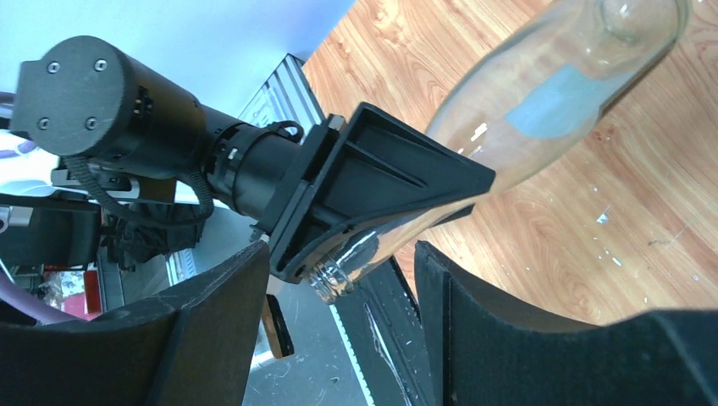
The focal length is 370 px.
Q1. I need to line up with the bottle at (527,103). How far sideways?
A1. Right by 10.4 centimeters.

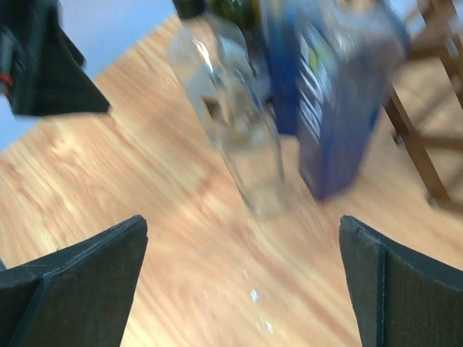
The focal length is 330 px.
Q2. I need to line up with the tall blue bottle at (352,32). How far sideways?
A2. Right by 6.7 centimeters.

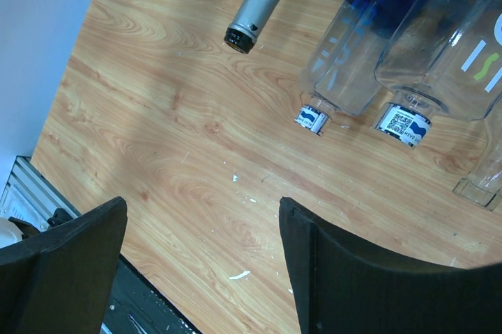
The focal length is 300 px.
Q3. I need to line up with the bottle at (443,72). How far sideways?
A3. Right by 15.0 centimeters.

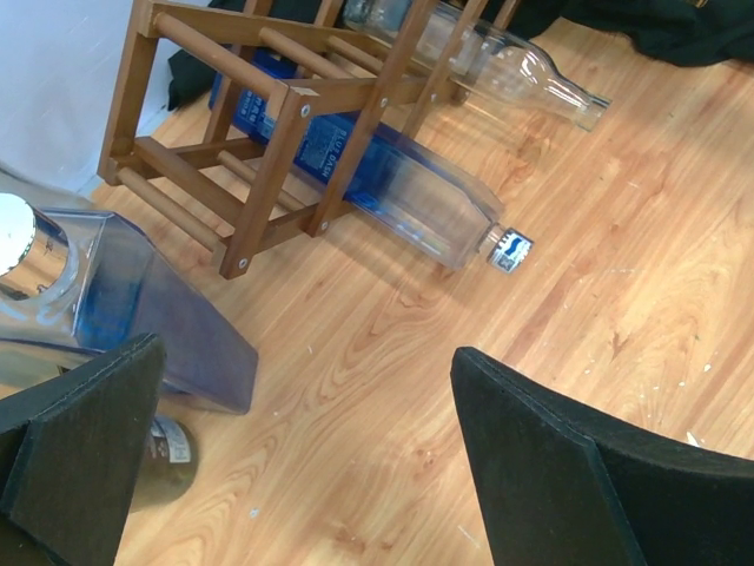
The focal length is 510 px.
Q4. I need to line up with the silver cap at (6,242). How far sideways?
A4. Left by 10.3 centimeters.

